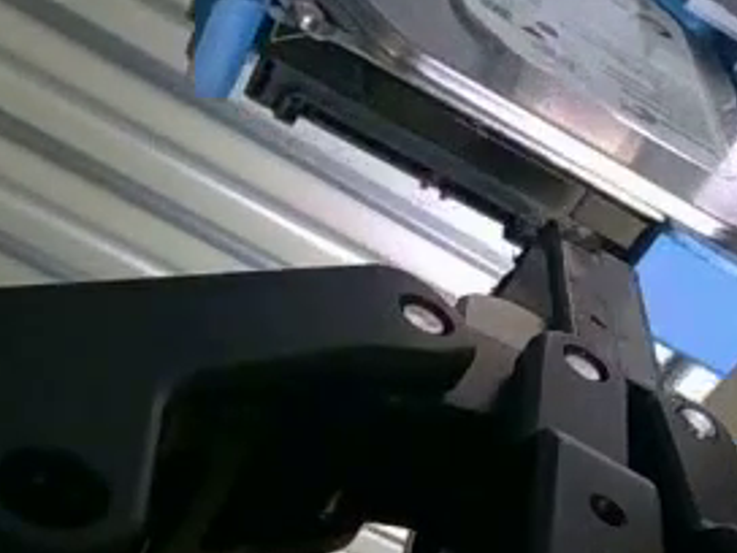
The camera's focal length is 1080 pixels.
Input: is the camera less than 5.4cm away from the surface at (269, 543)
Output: no
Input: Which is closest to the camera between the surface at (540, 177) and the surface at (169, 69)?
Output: the surface at (540, 177)
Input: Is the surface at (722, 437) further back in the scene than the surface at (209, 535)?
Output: yes
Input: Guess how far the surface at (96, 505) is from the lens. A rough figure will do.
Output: 8cm
